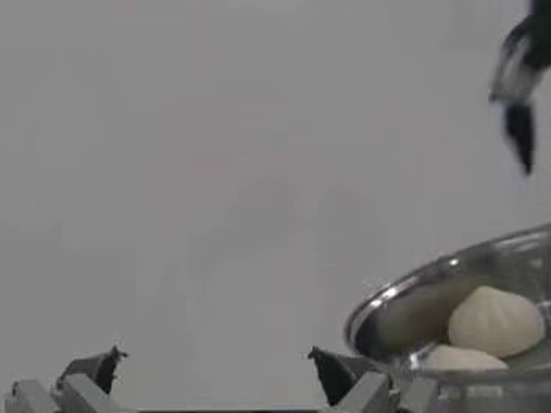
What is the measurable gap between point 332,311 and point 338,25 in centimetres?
36.6

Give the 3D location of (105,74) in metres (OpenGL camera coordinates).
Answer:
(-0.209, 0.163, -0.622)

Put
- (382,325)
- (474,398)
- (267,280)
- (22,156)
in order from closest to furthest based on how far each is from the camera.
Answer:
(474,398) → (382,325) → (22,156) → (267,280)

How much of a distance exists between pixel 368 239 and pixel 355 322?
0.27 meters

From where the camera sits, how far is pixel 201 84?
0.65 m

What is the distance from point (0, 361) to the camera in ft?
1.97

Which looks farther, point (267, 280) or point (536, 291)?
point (267, 280)

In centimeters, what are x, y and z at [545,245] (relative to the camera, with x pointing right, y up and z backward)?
(24.3, -3.7, -51.4)

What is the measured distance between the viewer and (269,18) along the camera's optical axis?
668 millimetres

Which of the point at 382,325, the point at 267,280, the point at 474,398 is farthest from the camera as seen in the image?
the point at 267,280

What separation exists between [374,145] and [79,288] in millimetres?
421

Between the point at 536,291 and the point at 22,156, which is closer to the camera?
the point at 536,291

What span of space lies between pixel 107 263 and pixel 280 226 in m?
0.23

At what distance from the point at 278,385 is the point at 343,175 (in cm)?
28.9

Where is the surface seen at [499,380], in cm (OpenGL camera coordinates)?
(11.7, -9.2, -28.8)

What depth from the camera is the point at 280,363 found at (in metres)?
0.68

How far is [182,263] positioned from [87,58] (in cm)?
27.9

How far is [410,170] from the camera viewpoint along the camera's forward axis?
0.71m

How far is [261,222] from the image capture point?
67.1cm

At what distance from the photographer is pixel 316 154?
2.247ft

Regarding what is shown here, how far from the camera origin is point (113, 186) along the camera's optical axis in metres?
0.63

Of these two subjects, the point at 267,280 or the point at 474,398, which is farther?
the point at 267,280

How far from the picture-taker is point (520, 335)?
462mm
